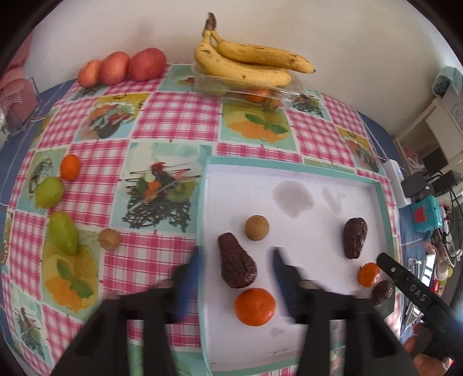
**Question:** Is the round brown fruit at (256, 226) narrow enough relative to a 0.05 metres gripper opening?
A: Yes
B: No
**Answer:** A

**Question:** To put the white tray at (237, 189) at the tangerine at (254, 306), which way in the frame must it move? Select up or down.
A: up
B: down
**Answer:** B

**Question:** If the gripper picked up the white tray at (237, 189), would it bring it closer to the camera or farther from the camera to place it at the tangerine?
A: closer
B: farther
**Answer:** A

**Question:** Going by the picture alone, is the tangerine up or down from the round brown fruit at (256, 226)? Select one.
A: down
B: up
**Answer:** A

